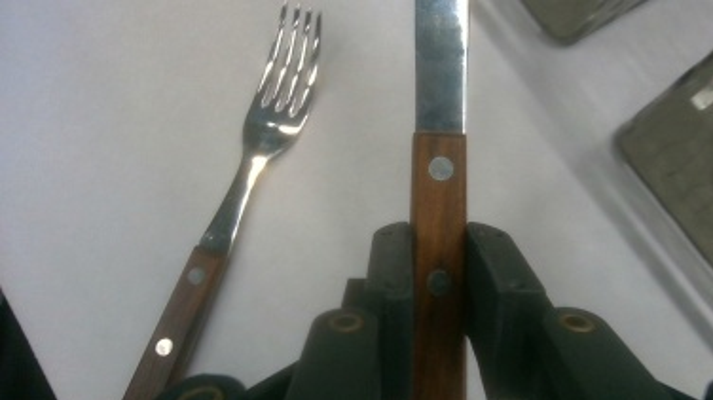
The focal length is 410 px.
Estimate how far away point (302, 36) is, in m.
0.19
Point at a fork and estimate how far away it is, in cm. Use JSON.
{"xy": [277, 114], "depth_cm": 17.7}
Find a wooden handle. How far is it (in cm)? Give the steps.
Location: (165, 355)
Opposite edges: (146, 347), (184, 364)
Apparent span = √((184 − 146)² + (364 − 347)²) = 42 px
Actual span ≈ 1.5 cm
Distance = focal length × actual span ÷ apparent span = 410 × 1.5 ÷ 42 = 14.6 cm
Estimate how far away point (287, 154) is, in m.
0.17
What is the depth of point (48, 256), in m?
0.16
